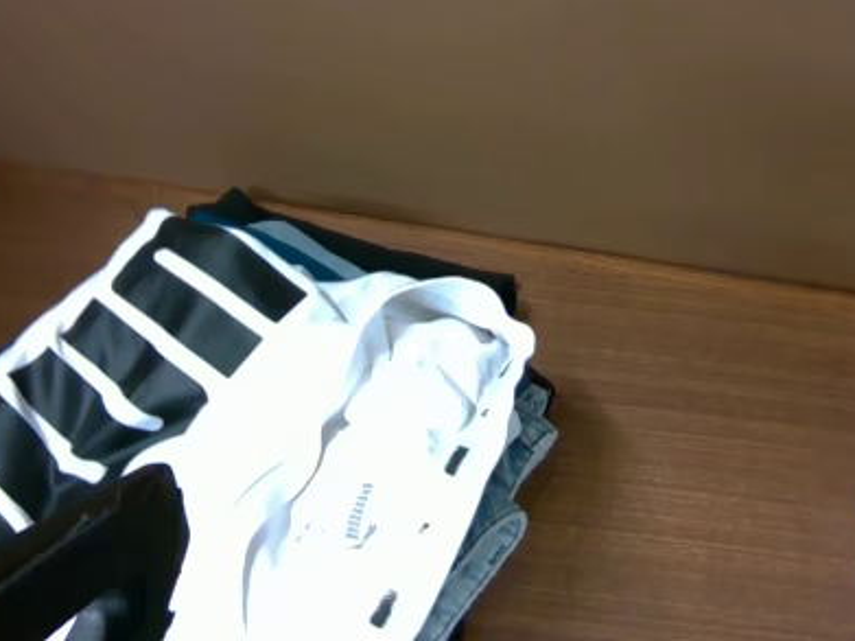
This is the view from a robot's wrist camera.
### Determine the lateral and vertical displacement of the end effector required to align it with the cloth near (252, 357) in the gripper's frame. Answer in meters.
left 0.119; down 0.103

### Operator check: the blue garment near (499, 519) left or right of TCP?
left

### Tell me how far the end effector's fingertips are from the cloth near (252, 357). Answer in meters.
0.240

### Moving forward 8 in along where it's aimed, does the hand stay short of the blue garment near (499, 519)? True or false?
False

